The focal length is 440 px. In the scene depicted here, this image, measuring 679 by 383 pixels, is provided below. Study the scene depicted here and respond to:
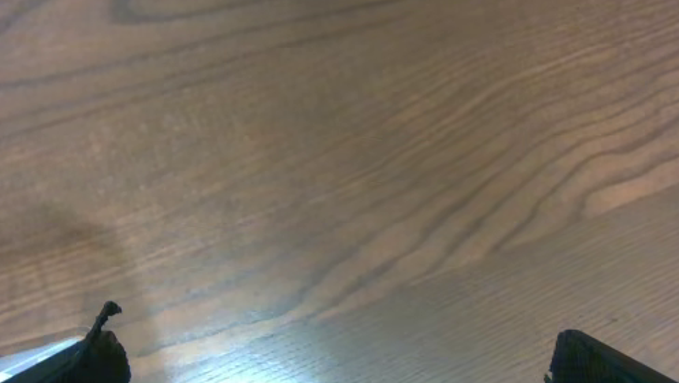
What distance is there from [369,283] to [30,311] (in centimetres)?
24.6

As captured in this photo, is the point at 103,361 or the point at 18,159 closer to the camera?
the point at 103,361

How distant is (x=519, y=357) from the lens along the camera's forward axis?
338mm

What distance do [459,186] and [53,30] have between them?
31.7cm

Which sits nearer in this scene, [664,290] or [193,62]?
[193,62]

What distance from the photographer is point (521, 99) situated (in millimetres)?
343

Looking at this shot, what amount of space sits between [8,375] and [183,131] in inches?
8.38

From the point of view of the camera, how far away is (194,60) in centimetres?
32.5

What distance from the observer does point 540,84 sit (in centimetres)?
34.5

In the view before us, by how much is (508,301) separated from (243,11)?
295mm

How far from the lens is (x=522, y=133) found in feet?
1.125

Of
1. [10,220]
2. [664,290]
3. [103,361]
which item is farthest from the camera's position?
[664,290]

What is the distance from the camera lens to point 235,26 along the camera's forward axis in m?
0.327

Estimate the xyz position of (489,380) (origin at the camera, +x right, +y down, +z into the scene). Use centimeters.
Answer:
(11.5, 14.5, 33.6)

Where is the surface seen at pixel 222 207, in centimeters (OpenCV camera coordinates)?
(-8.6, 1.2, 32.4)

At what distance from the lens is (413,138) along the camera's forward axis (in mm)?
336

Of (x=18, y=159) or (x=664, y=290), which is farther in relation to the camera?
(x=664, y=290)

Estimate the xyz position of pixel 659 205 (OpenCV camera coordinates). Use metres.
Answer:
(0.253, 0.011, 0.350)

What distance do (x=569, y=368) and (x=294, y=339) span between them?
261 mm

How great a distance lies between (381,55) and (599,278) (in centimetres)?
24.1

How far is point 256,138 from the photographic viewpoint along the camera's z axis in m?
0.327

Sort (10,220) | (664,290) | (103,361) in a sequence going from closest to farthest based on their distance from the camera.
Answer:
(103,361), (10,220), (664,290)

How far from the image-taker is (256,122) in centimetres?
32.7
